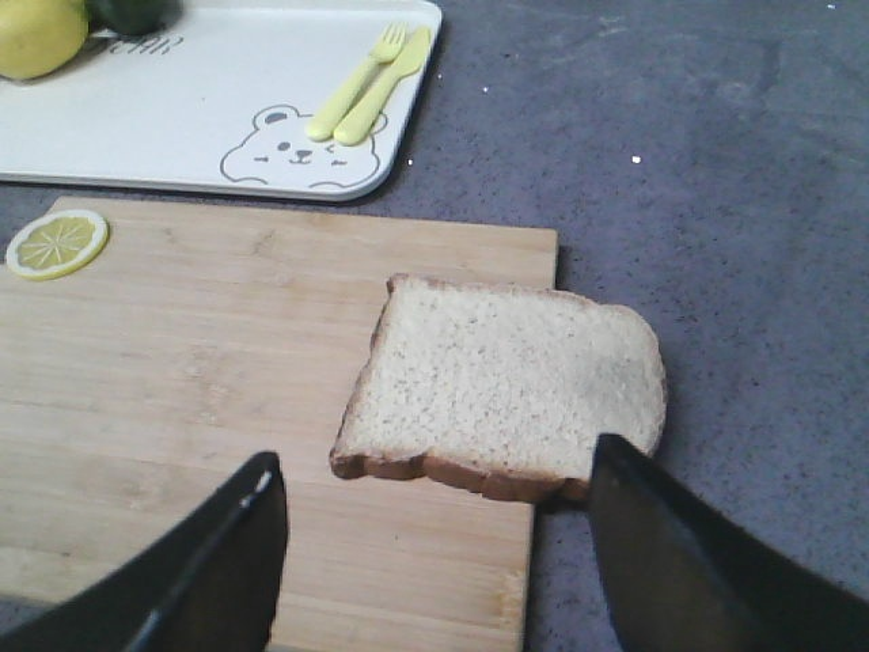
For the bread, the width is 13.4 centimeters.
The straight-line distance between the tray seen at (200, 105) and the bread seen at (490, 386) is 36.4 centimeters.
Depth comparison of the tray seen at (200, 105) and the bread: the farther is the tray.
